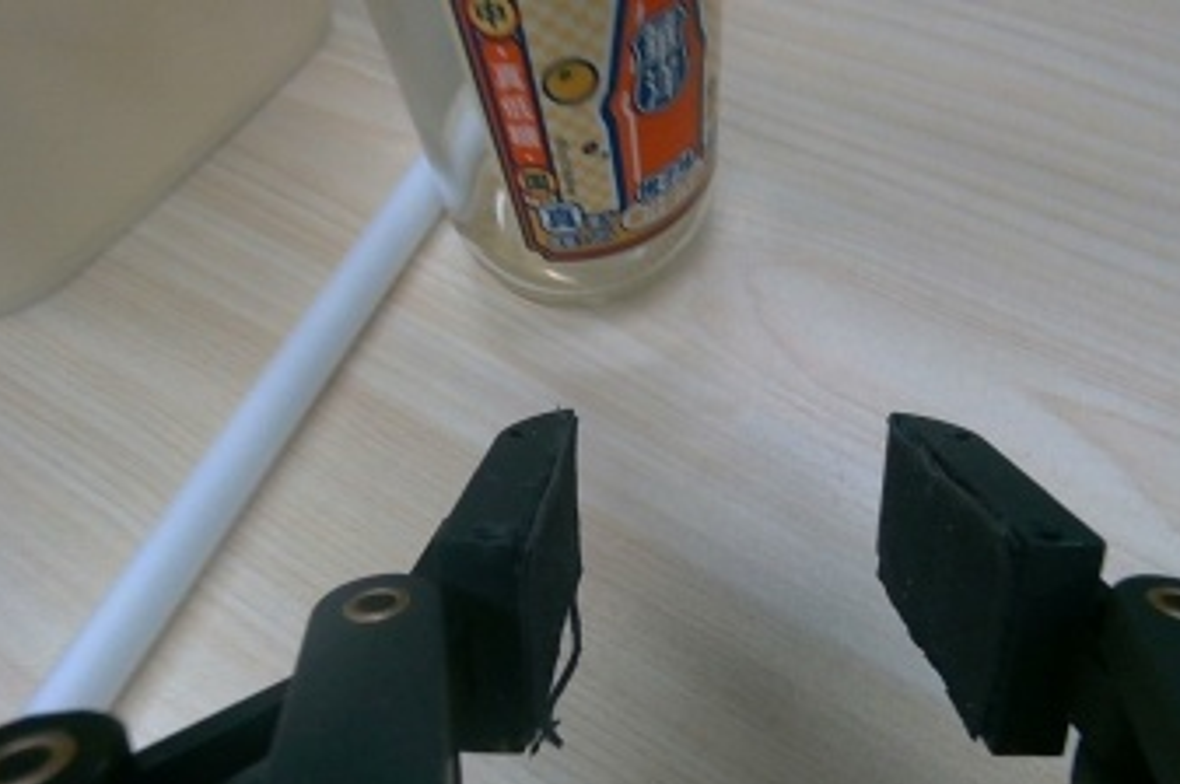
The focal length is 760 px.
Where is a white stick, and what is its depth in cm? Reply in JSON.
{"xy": [117, 638], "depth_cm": 14.5}
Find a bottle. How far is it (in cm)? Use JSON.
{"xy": [558, 89], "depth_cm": 11.9}
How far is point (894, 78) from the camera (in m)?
0.211
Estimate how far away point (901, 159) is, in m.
0.197
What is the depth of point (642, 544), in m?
0.153
